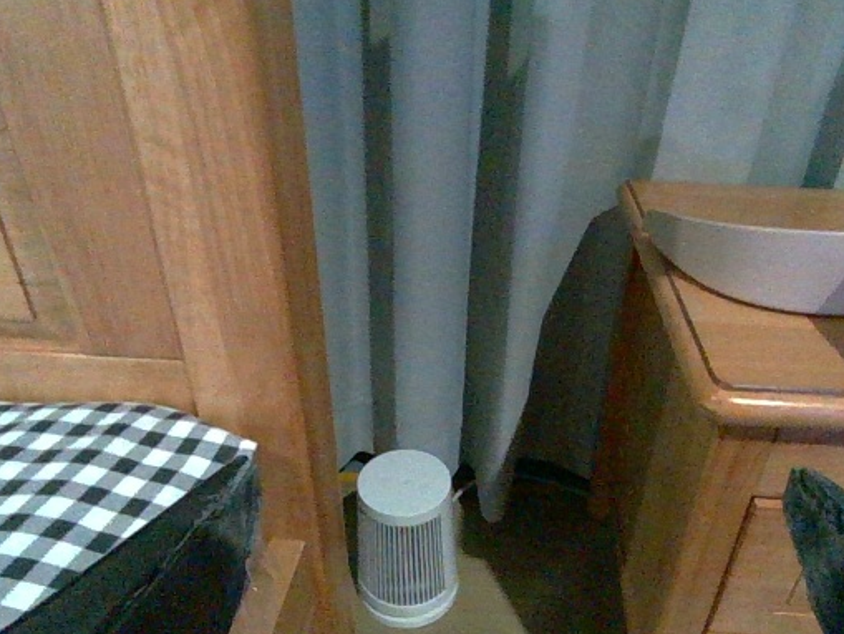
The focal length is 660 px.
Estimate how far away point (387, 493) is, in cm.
77.2
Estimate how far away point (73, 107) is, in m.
0.29
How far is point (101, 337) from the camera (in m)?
0.35
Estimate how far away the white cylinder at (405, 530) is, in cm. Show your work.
True size ≈ 22.1 cm
Endpoints: (403, 450), (409, 626)
Size in the image = √((409 - 403)² + (626 - 450)²) = 176 px
Distance from the camera = focal length · true size / size in the image = 660 · 22.1 / 176 = 82.9 cm
